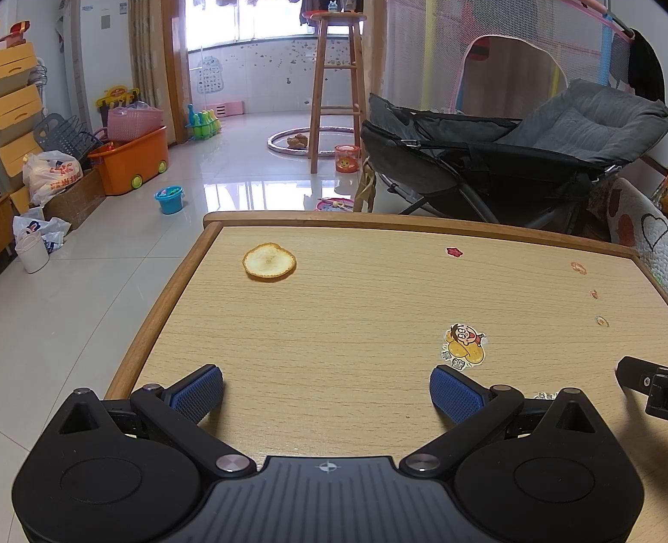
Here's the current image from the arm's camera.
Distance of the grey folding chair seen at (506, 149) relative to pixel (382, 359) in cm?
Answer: About 54.5 cm.
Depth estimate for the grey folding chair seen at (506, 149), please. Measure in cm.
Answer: About 52.8 cm.
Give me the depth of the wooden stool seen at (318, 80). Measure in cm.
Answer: About 154.2 cm.
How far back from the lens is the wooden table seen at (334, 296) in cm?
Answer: About 21.9 cm.
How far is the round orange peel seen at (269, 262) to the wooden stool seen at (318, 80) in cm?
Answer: About 166.4 cm.
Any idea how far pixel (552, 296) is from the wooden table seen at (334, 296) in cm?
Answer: About 17.9 cm.
